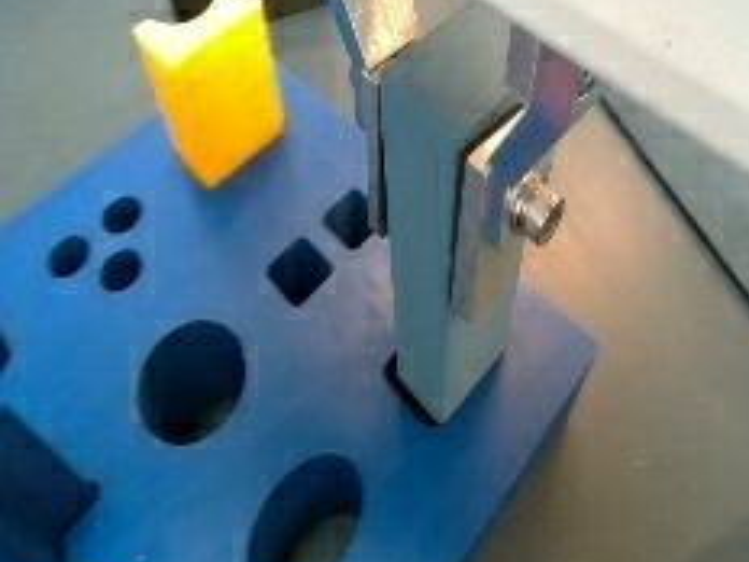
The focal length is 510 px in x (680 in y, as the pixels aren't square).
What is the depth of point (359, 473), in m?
0.184
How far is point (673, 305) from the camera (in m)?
0.276
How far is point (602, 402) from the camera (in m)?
0.252
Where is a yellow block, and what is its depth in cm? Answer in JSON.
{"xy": [214, 75], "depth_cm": 21.8}
